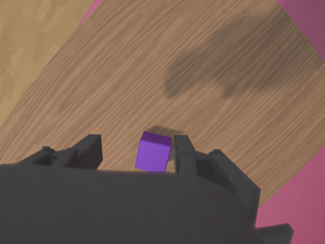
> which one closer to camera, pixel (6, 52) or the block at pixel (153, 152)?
block at pixel (153, 152)
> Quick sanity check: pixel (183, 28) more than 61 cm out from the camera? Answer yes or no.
no
